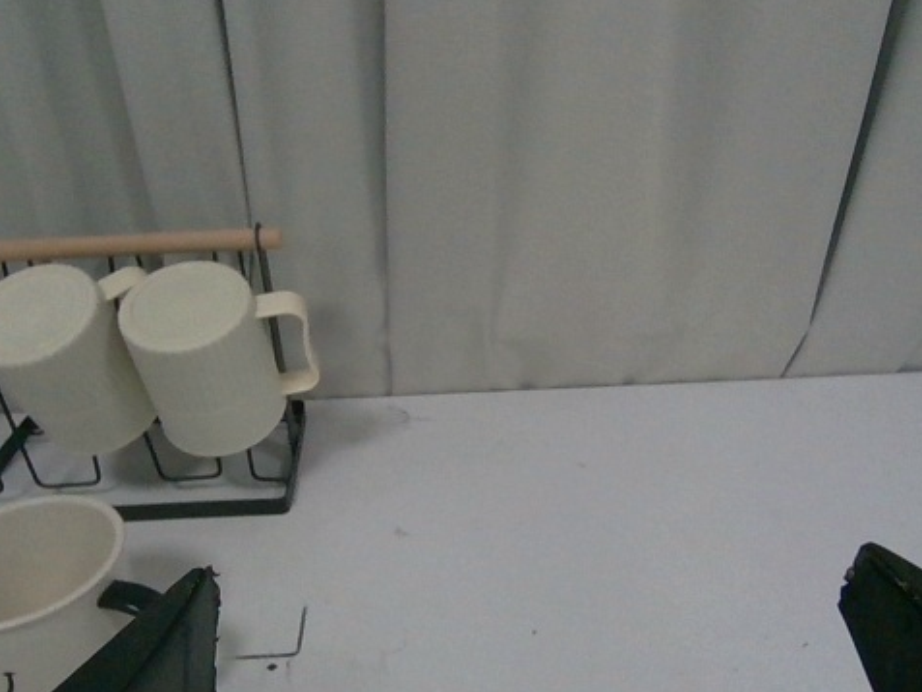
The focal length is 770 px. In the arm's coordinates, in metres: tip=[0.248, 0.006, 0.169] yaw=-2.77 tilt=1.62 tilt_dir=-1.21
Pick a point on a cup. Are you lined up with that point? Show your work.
Cup: pixel (14, 596)
Spot straight below the gripper: below the image
Gap right in the image ≈ -0.231 m
Gap up in the image ≈ 0.223 m
Image right, in the arm's axes = (cos(yaw), sin(yaw)) = (cos(-2.77), sin(-2.77)) = (-0.932, -0.363)
Image up, in the arm's axes = (-sin(yaw), cos(yaw)) = (0.363, -0.932)
Move = gap right × image right + gap up × image up = -0.231 × (-0.932, -0.363) + 0.223 × (0.363, -0.932) = (0.296, -0.124) m
Target = tip + move = (0.248, 0.006) + (0.296, -0.124) = (0.544, -0.118) m
Length of the move = √(0.296² + (-0.124)²) = 0.321 m
Lined up (within 0.02 m)? 0.321 ≥ 0.02, so no
